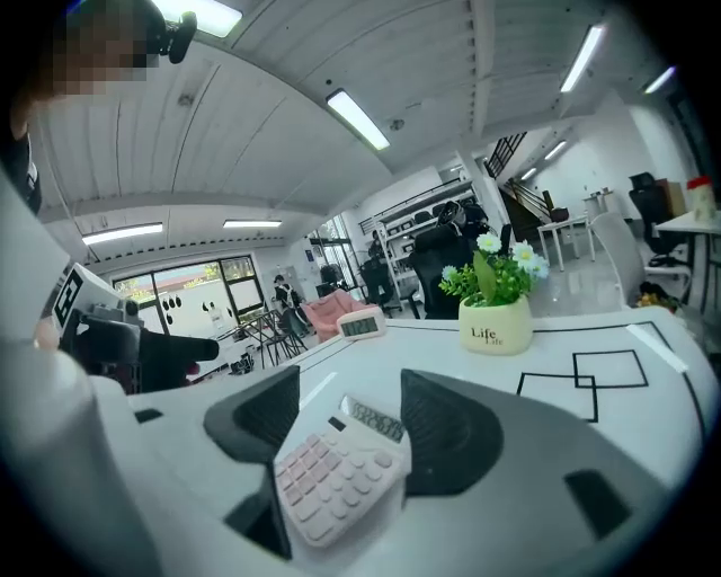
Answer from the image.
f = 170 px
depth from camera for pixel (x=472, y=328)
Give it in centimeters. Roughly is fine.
23 cm

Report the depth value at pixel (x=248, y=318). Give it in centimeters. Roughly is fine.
406 cm

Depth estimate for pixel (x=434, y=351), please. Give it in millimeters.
291 mm

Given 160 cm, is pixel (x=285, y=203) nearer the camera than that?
Nope

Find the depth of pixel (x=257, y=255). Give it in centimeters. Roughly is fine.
423 cm

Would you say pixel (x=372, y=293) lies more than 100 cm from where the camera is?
Yep

